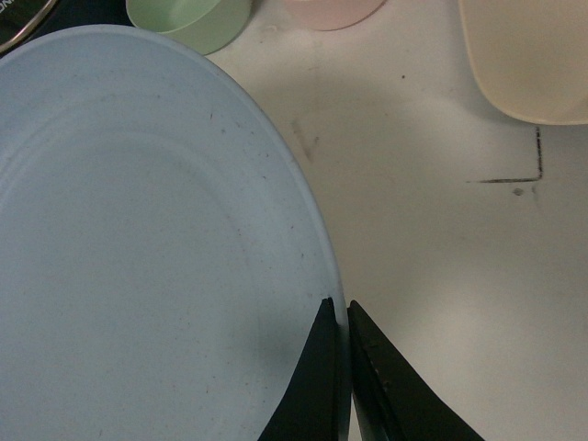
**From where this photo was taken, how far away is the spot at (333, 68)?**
30.0 centimetres

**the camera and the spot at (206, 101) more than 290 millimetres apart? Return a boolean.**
False

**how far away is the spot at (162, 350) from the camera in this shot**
13.3 centimetres

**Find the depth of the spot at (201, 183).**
13.2 centimetres

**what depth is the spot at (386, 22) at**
29.4 centimetres

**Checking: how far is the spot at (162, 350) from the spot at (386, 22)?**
29.1 centimetres

